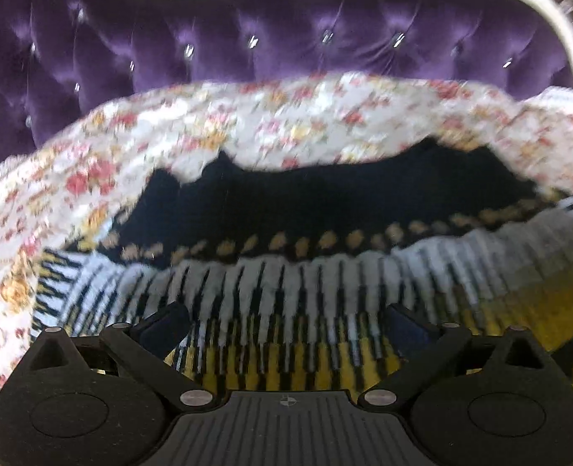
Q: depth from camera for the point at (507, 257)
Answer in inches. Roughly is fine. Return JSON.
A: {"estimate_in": 6}
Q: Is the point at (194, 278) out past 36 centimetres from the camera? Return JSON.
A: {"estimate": false}
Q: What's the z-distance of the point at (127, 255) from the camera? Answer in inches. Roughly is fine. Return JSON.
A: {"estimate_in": 6}
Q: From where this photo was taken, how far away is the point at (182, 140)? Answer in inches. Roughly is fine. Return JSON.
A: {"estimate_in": 11}
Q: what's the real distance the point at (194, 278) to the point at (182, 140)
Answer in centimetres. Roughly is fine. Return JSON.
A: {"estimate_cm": 18}
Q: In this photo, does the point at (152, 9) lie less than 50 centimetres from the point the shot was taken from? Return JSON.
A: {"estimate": true}
